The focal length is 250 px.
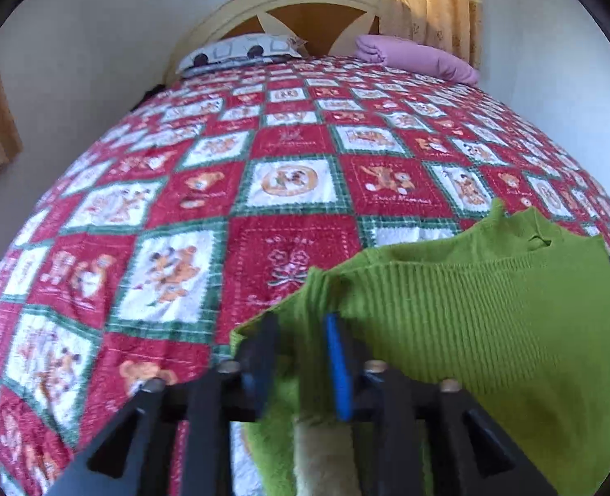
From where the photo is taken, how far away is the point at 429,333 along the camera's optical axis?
0.110 metres

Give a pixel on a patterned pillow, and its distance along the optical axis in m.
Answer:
(241, 51), 0.857 m

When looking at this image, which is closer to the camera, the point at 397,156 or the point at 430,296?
the point at 430,296

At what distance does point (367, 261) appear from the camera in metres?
0.135

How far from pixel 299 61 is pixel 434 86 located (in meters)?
0.589

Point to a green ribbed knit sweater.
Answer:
(471, 303)

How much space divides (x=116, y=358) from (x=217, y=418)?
122 millimetres

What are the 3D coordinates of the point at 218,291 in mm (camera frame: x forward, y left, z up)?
(151, 55, -27)

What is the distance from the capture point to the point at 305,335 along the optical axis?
111mm

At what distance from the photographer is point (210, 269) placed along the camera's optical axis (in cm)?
16.3

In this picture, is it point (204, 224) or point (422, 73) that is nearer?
point (204, 224)

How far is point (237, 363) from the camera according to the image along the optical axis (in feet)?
0.248

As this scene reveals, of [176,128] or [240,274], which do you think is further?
[176,128]

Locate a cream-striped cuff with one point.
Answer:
(318, 459)

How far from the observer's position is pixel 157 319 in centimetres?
13.8

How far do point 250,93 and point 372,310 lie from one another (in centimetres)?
58.2

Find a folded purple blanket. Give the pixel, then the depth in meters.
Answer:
(413,57), 0.768 meters

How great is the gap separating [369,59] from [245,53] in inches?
22.55

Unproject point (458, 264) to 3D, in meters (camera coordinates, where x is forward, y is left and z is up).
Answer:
(0.143, -0.101, -0.010)

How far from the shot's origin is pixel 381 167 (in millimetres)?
232

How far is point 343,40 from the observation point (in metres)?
1.071
